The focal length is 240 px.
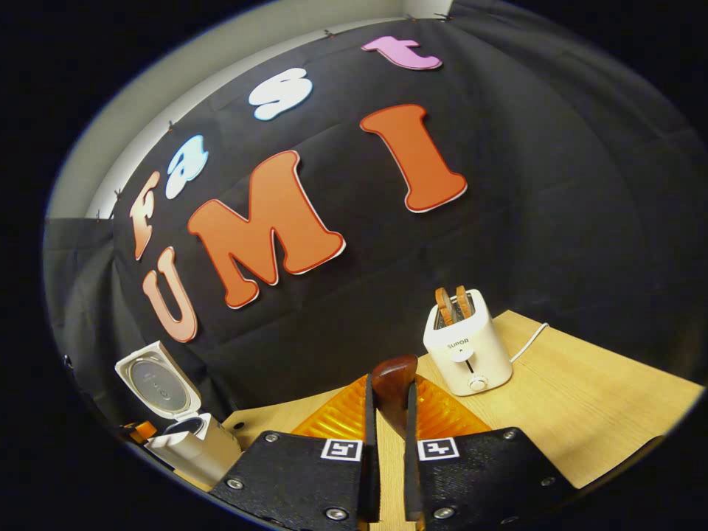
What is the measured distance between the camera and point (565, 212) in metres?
0.384

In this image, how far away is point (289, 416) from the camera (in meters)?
0.567

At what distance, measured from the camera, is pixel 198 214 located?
0.528m

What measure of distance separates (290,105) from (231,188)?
0.964 feet

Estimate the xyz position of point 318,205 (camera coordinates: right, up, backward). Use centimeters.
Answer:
(-8.1, 14.9, -49.7)

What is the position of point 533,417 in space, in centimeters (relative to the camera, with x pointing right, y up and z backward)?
(25.8, -26.4, -20.1)

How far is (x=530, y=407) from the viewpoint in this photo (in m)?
0.225

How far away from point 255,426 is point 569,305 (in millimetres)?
1043

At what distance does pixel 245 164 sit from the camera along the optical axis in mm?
505

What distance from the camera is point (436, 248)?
19.80 inches

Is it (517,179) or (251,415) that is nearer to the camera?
(517,179)

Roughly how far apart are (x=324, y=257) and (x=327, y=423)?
1.466 feet

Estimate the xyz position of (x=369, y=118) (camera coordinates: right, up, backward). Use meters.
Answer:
(0.020, 0.393, -0.453)

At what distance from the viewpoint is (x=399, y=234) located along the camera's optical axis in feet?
1.643

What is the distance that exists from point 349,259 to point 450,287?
249 mm

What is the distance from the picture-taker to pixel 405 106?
0.439 meters

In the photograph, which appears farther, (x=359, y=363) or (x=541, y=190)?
(x=359, y=363)

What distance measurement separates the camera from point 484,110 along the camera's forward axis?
41.5cm

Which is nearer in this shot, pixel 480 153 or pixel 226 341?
pixel 480 153

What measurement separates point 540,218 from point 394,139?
16.44 inches

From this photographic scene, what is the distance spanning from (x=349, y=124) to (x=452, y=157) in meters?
0.257
